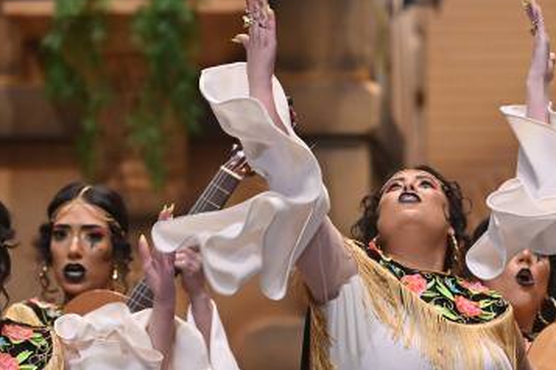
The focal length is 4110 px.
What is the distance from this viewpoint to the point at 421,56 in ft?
69.6

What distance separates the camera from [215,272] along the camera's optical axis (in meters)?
8.47

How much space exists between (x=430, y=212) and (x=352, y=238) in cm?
49

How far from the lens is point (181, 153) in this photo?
50.2ft

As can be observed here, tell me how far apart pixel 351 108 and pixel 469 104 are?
6.99 metres

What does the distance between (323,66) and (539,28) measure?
6.50 metres

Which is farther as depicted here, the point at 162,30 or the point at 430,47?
the point at 430,47

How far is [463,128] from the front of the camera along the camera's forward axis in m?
22.1

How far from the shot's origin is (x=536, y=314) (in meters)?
11.2

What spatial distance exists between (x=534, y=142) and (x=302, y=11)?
6727mm

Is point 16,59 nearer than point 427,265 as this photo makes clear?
No

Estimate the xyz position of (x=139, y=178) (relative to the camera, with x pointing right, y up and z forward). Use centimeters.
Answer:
(-51, 3, 1520)

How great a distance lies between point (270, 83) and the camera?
28.3 ft

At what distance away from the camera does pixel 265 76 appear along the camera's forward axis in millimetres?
8617

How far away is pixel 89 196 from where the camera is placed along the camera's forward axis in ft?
36.3

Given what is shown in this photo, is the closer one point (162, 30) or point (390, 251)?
point (390, 251)

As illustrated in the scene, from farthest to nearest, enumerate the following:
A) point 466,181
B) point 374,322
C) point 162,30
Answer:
1. point 466,181
2. point 162,30
3. point 374,322

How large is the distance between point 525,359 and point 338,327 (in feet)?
2.56

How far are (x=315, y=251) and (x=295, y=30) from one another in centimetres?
670

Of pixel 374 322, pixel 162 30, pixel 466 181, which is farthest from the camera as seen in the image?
pixel 466 181

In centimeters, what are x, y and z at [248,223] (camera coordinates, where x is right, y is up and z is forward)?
(-6, -8, 850)

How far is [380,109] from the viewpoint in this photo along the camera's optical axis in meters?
15.7

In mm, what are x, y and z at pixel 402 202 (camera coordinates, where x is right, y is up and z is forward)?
(284, -41, 9364)
